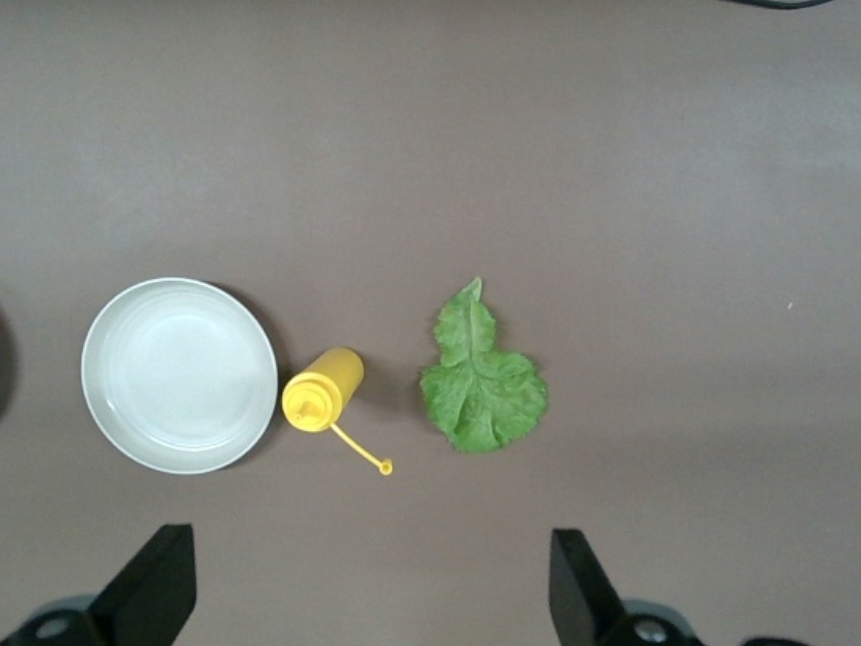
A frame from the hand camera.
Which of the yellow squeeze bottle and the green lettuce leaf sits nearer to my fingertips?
It's the yellow squeeze bottle.
